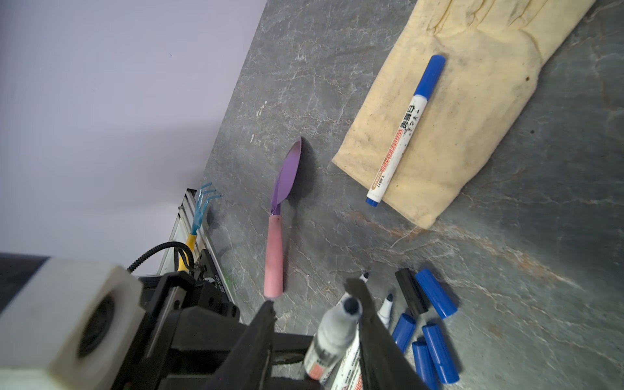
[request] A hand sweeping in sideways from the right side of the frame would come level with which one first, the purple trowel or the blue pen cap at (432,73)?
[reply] The blue pen cap.
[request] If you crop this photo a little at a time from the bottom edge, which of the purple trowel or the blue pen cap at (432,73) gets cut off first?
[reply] The purple trowel.
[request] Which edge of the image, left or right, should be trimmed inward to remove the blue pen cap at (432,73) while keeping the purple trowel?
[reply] Right.
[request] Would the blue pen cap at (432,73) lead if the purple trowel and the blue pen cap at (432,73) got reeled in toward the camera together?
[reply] Yes.
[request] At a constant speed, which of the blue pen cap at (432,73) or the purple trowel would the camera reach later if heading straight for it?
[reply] The purple trowel.
